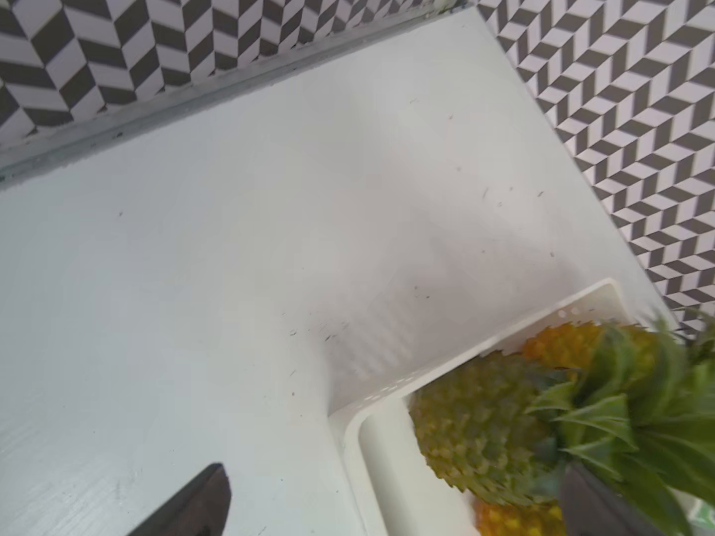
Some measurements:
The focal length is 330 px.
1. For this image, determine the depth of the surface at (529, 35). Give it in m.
0.468 m
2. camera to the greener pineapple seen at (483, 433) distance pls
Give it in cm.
21.4 cm
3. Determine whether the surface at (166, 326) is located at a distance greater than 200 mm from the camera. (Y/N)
Y
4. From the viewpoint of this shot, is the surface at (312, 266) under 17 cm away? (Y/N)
N
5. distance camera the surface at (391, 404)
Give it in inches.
11.2 in
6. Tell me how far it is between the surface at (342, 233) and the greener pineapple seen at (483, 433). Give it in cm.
20.1 cm
